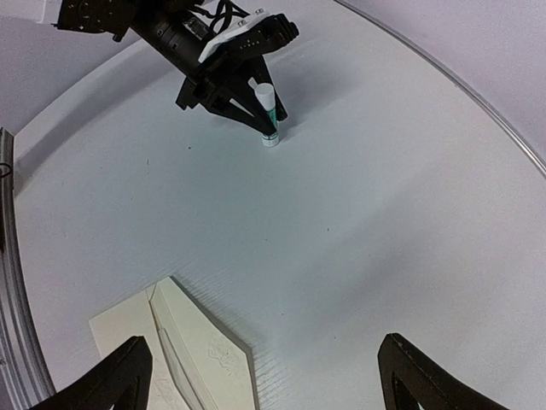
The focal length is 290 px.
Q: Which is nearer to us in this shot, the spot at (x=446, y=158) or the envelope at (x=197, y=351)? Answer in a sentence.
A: The envelope at (x=197, y=351) is closer.
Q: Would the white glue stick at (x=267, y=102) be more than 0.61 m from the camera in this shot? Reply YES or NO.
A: NO.
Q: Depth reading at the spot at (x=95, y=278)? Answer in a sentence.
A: Its depth is about 0.315 m.
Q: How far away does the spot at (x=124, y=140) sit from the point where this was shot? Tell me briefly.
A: 0.391 m, roughly.
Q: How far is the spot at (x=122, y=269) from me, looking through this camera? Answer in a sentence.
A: It's about 0.314 m away.
